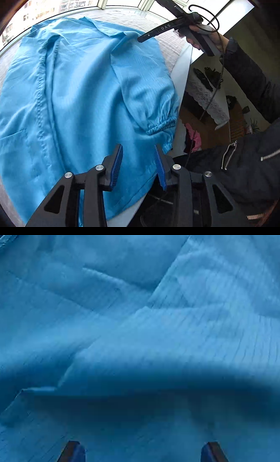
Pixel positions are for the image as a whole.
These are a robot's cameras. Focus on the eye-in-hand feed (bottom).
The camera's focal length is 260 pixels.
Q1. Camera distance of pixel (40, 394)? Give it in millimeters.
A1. 178

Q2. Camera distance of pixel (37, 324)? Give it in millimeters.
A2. 200

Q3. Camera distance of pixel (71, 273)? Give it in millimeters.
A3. 221

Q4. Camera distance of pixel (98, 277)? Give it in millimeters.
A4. 216

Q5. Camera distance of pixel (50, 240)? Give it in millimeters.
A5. 243

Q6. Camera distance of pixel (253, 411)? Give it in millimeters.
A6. 167

